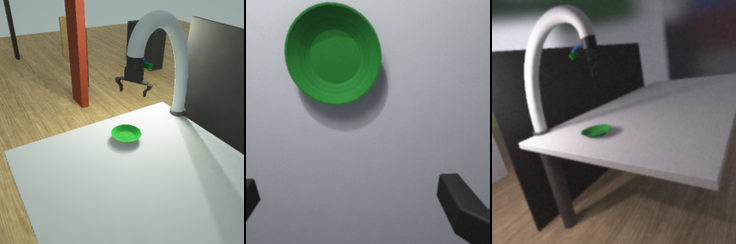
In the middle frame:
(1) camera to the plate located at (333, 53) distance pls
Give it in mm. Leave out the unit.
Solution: 318
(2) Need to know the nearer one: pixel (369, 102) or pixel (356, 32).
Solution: pixel (356, 32)
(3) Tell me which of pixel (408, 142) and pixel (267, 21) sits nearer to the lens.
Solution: pixel (267, 21)
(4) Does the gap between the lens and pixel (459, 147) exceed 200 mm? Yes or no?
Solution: Yes.
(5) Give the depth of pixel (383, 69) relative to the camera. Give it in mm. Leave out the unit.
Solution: 332
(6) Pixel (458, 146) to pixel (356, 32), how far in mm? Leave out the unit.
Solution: 271
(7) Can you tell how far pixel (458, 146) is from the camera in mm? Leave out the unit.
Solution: 385
